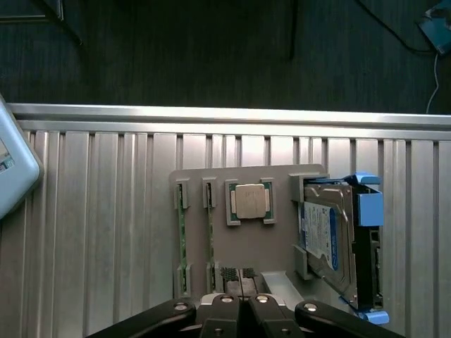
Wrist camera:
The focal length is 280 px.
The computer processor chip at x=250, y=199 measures 3.9 cm across.
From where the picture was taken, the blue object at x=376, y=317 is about 20.9 cm away.
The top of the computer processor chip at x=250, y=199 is 2.4 cm above the work surface.
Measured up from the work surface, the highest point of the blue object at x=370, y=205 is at 16.3 cm.
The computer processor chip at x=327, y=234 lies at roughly 27.2 cm from the camera.
